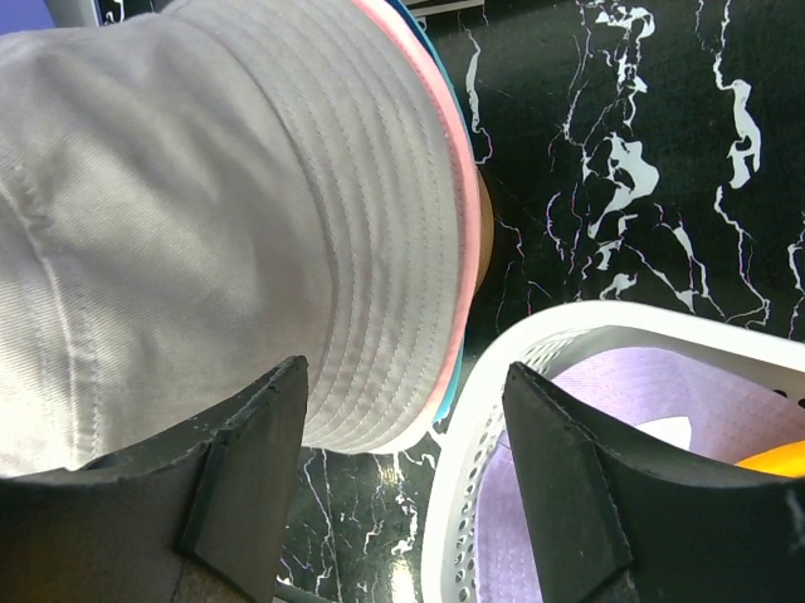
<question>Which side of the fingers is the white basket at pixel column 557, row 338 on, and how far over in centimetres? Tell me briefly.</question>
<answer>7.5 cm to the right.</answer>
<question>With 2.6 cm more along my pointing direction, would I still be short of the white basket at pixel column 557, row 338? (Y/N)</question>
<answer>Y.</answer>
